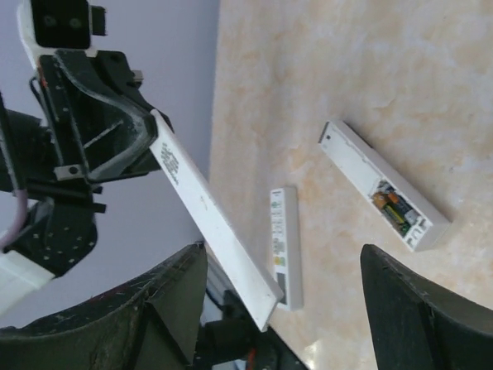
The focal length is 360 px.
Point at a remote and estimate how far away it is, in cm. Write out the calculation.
Pixel: (282, 196)
Edge pixels: (282, 187), (290, 310)
Size in the image = sqrt((290 - 282)**2 + (310 - 187)**2) = 123 px
True size ~ 14.7 cm
Depth = focal length * true size / size in the image = 360 * 14.7 / 123 = 43.0 cm
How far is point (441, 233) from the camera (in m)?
0.26
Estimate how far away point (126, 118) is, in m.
0.23
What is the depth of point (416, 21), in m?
0.28
